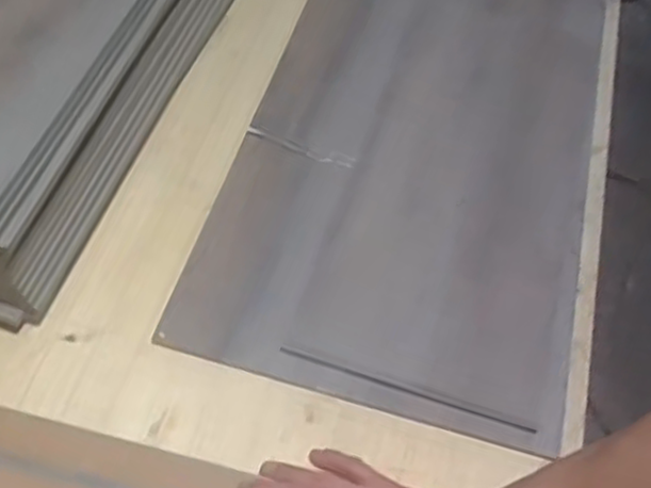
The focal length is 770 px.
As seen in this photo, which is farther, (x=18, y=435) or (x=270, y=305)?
(x=270, y=305)

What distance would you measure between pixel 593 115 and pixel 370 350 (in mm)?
443

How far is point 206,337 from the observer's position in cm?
69.3

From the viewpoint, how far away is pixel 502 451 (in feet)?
2.179

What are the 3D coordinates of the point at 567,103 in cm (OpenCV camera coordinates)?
(29.5, -17.0, 97.1)

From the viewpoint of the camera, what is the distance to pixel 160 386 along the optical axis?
673 millimetres

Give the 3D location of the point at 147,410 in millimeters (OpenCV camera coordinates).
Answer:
(-154, 145, 657)

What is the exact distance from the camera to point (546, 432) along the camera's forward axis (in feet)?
2.218

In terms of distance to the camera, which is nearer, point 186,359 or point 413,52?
point 186,359

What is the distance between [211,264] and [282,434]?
0.178 metres

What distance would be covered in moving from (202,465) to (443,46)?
0.655 metres

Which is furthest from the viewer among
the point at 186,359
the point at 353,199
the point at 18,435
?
the point at 353,199

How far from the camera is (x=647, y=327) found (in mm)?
1830

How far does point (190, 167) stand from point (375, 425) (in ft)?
1.131

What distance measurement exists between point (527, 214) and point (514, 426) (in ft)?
0.938

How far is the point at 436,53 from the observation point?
40.56 inches

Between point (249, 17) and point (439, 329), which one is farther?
point (249, 17)

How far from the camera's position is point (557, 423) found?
0.683 meters

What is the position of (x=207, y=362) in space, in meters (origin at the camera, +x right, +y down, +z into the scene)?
(-0.107, 0.108, 0.692)

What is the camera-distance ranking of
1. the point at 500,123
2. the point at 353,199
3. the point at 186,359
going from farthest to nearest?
1. the point at 500,123
2. the point at 353,199
3. the point at 186,359

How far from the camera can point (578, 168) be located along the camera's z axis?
902mm

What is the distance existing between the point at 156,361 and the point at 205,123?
0.292m

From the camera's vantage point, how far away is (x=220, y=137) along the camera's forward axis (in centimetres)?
86.6
